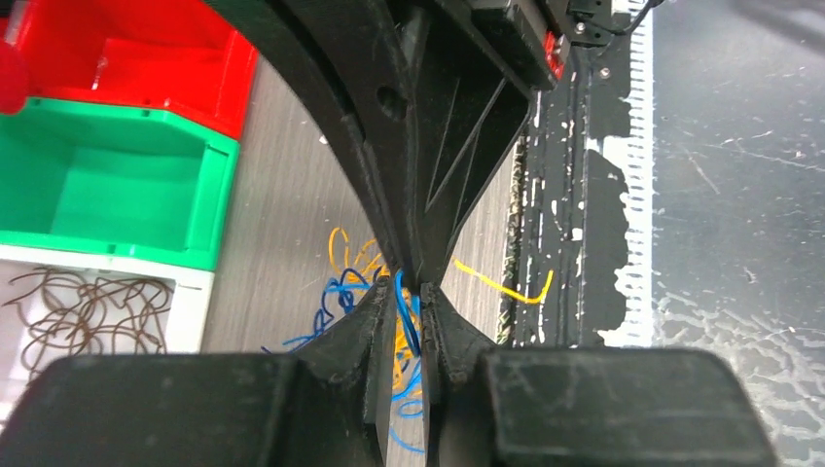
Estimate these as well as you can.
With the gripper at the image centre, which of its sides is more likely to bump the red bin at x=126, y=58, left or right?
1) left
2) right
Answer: 1
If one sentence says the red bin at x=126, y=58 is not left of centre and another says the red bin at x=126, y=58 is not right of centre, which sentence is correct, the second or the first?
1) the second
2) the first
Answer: 1
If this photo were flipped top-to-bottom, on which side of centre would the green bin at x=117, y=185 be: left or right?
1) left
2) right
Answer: 1
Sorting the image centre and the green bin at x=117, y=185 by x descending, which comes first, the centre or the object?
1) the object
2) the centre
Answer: 2
